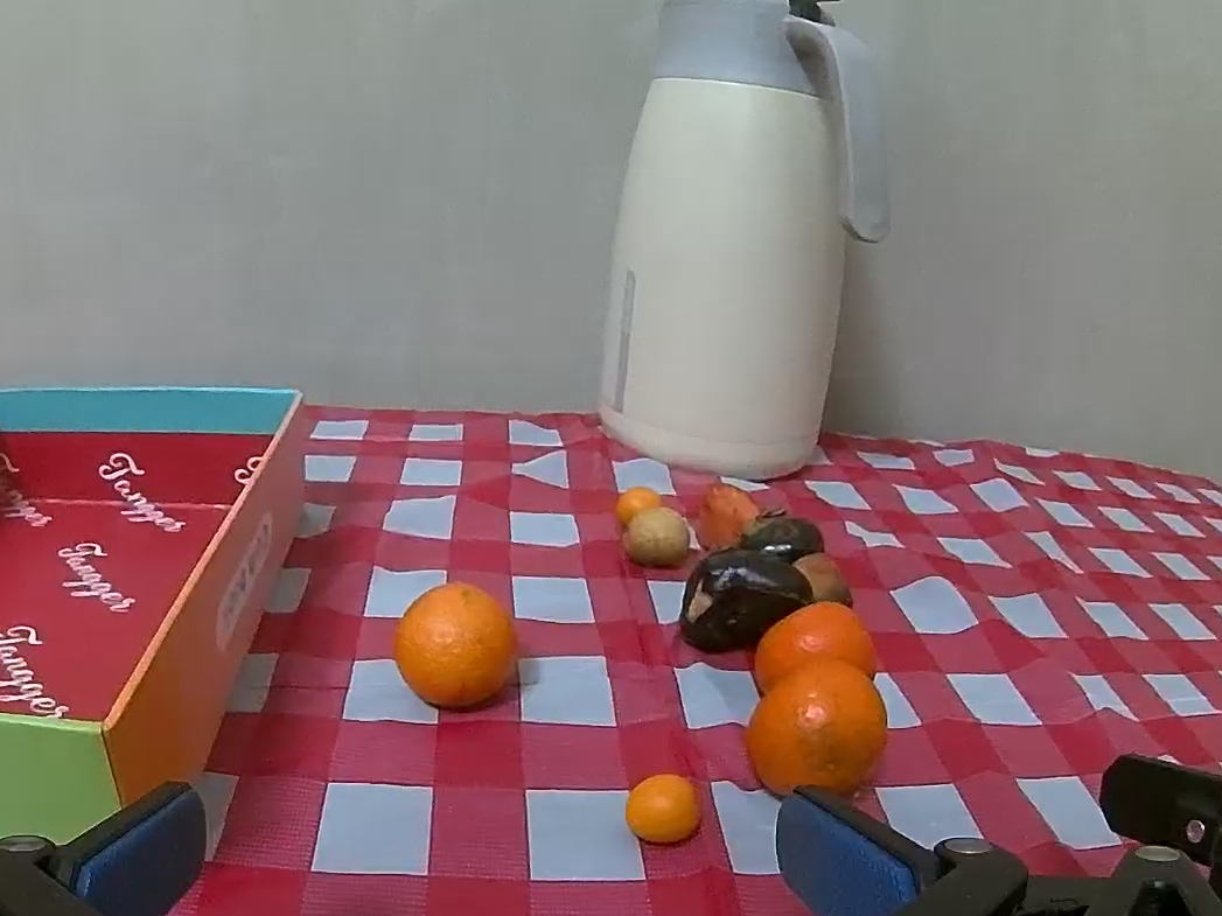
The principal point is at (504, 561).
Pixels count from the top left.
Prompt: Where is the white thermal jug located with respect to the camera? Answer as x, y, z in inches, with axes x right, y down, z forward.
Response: (5.1, -8.2, 14.8)

